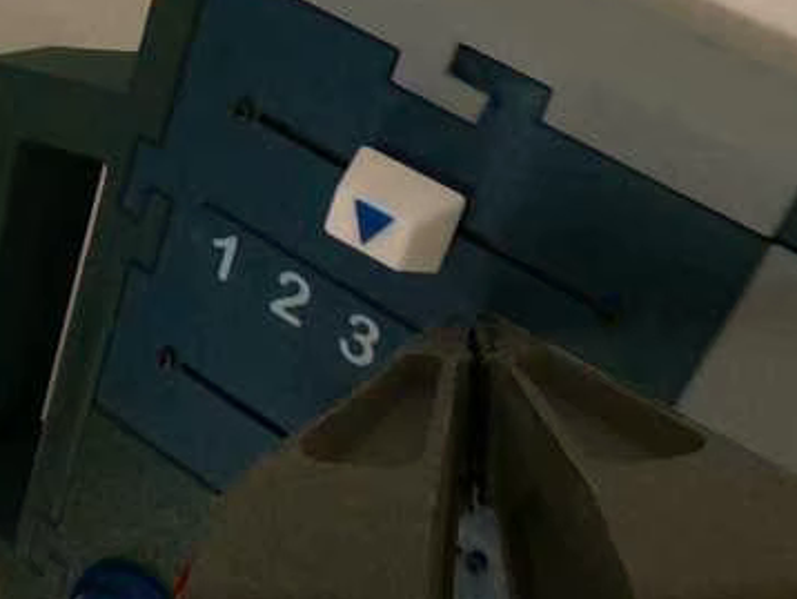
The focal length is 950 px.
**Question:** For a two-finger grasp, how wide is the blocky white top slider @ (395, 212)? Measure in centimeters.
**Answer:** 2.0 cm

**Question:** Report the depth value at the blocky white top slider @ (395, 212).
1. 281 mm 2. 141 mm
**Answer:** 2.

